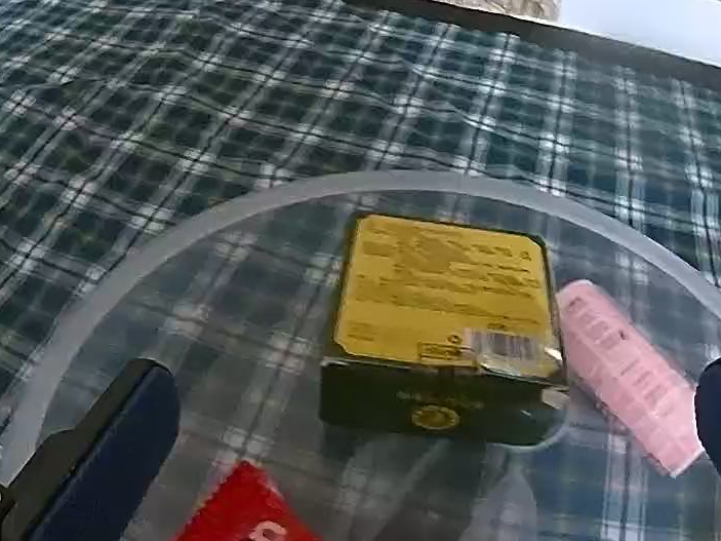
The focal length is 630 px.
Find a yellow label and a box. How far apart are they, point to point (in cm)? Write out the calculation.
Yellow label: pixel (429, 293), depth ≈ 18.2 cm
Box: pixel (446, 339), depth ≈ 16.8 cm
Gap in the image plane ≈ 1.2 cm
Depth gap = 18.2 − 16.8 = 1.4 cm
Straight-line distance = √(gap in the image plane² + depth gap²) = √(1.2² + 1.4²) = 1.8 cm
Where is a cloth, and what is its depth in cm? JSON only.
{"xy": [53, 145], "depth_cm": 25.9}
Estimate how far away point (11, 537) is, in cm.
5.6
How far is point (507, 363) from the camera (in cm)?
16.3
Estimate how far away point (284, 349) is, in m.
0.203
